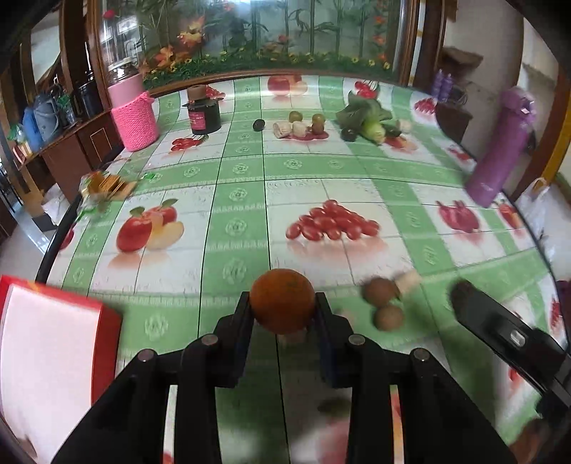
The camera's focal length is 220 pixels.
> Would the dark jar located at (203,108) need a longer hook than the orange located at (282,297) to pull it in to the camera?
yes
> A shout from the camera bounces off each object. Which of the dark jar located at (203,108) or the orange located at (282,297) sends its echo back quicker?
the orange
